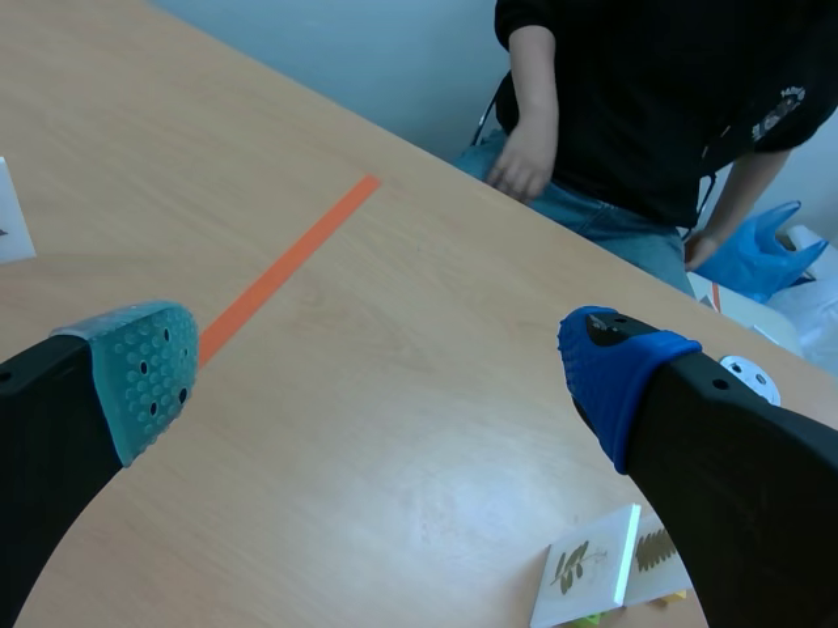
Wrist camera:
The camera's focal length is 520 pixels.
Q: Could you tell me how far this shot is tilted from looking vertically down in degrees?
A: approximately 40°
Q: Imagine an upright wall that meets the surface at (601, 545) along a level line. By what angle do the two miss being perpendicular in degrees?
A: approximately 86°
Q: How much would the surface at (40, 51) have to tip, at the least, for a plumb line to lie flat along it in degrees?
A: approximately 90°
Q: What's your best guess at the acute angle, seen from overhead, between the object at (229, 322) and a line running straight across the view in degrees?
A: approximately 64°
